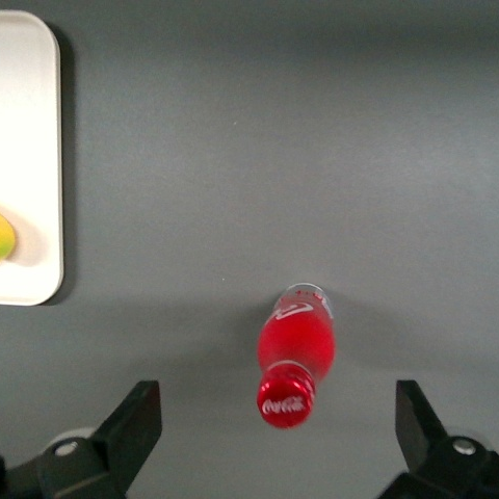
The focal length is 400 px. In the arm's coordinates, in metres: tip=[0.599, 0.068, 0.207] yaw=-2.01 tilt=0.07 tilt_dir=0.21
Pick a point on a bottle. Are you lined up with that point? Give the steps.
Bottle: pixel (295, 343)
Going straight down, the gripper lands at: (291, 323)
Offset right in the image ≈ 0.003 m
Offset up in the image ≈ -0.007 m
Image right, in the arm's axes = (cos(yaw), sin(yaw)) = (cos(-2.01), sin(-2.01)) = (-0.425, -0.905)
Image up, in the arm's axes = (-sin(yaw), cos(yaw)) = (0.905, -0.425)
Move = offset right * image right + offset up * image up = 0.003 * (-0.425, -0.905) + (-0.007) * (0.905, -0.425) = (-0.008, 0.000) m
New position = tip + move = (0.599, 0.068) + (-0.008, 0.000) = (0.591, 0.068) m
Length of the move = sqrt((-0.008)^2 + 0.000^2) = 0.008 m
Lined up (within 0.02 m)? 0.008 < 0.02, so yes
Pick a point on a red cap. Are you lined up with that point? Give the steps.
Red cap: pixel (286, 395)
Going straight down, the gripper lands at: (291, 323)
Offset right in the image ≈ 0.002 m
Offset up in the image ≈ -0.018 m
Image right, in the arm's axes = (cos(yaw), sin(yaw)) = (cos(-2.01), sin(-2.01)) = (-0.425, -0.905)
Image up, in the arm's axes = (-sin(yaw), cos(yaw)) = (0.905, -0.425)
Move = offset right * image right + offset up * image up = 0.002 * (-0.425, -0.905) + (-0.018) * (0.905, -0.425) = (-0.017, 0.006) m
New position = tip + move = (0.599, 0.068) + (-0.017, 0.006) = (0.582, 0.074) m
Length of the move = sqrt((-0.017)^2 + 0.006^2) = 0.018 m
Lined up (within 0.02 m)? 0.018 < 0.02, so yes
